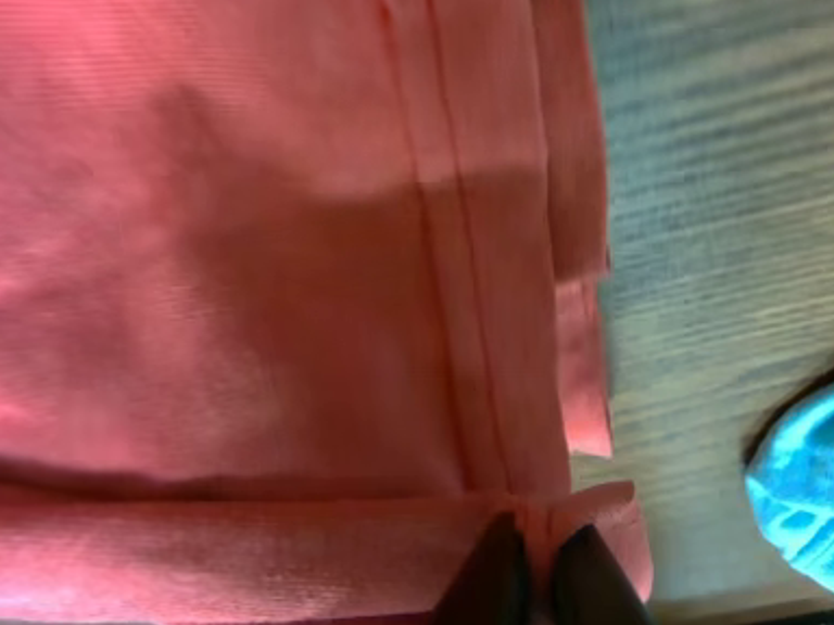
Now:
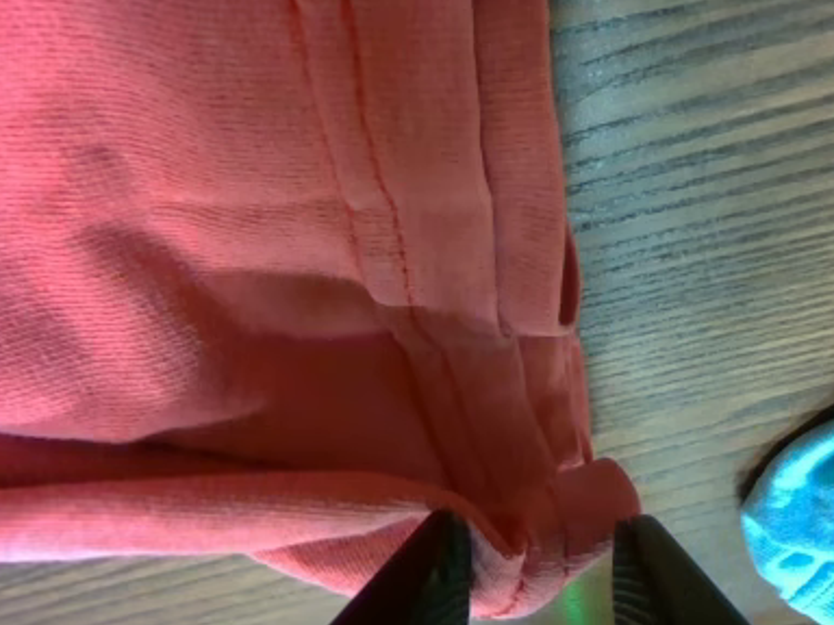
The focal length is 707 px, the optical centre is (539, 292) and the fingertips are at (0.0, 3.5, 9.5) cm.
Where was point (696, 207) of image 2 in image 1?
[698, 182]
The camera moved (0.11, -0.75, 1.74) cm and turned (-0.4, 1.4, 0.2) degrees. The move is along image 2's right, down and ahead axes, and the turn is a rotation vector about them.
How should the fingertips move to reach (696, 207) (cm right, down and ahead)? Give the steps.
Same point in image 1: (698, 182)
Lens distortion: small
Corrected for the turn = (698, 182) rotated by (0.4, -1.4, -0.2) degrees = (680, 177)
Shift in y = 177 - 207 = -30 px
Pixels from centre = 177 - 292 = -115 px
Depth = (focal length · move down - pixels from centre · move ahead) / shift = (707 · (-0.75) - (-115) · 1.74) / (-30) = (-530.25 - (-200.1)) / (-30) = -330.15 / (-30) = 11.0 cm
Right of the camera = (x - centre x) · depth / focal length = (696 - 539) · 11.0 / 707 = 2.4 cm
Down from the camera = (y - centre y) · depth / focal length = (207 - 292) · 11.0 / 707 = -1.3 cm
From the fingertips = (right, down, depth) - fingertips = (2.4, -1.3, 11.0) - (0.0, 3.5, 9.5) = (2.4, -4.8, 1.5) cm
If I closed now, would that point be between the fingertips? no
